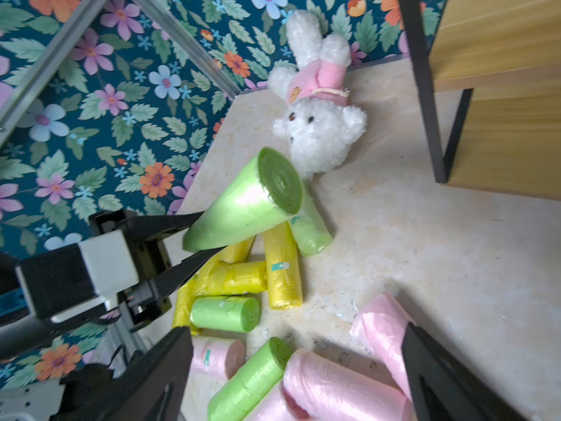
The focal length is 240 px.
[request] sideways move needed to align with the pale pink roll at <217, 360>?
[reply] left 11.7 centimeters
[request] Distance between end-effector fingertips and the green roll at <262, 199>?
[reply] about 8.2 centimeters
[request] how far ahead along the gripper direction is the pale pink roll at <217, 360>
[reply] about 15.8 centimeters
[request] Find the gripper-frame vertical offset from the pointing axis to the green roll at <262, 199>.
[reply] up 2.3 centimeters
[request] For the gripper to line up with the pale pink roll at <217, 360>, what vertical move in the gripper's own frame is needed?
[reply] down 26.8 centimeters
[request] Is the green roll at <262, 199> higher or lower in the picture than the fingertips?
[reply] higher
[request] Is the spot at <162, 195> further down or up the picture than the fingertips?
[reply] up
